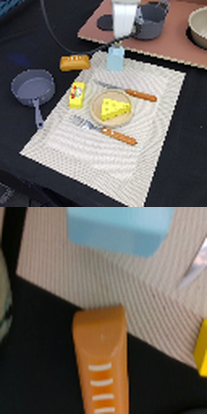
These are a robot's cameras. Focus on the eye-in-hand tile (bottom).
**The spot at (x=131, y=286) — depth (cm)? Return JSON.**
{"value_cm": 18}

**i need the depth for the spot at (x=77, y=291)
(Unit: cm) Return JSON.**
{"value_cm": 18}

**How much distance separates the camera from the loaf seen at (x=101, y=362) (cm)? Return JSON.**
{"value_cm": 19}

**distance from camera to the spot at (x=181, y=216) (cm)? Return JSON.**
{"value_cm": 16}

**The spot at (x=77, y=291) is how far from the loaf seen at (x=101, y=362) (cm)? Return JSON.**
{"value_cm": 5}

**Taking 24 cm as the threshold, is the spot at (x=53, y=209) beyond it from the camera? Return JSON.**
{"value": false}

